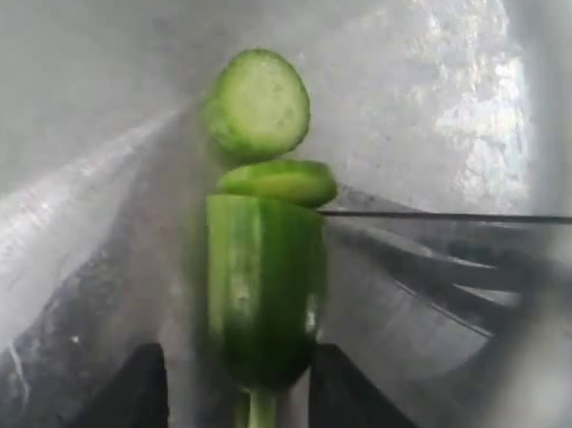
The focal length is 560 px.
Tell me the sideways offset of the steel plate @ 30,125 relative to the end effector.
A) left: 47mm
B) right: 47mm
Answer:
A)
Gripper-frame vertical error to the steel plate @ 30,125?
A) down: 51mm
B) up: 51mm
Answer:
B)
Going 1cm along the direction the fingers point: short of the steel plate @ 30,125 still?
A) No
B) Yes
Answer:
B)
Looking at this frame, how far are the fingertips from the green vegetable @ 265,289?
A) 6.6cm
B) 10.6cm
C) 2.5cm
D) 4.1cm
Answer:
C)
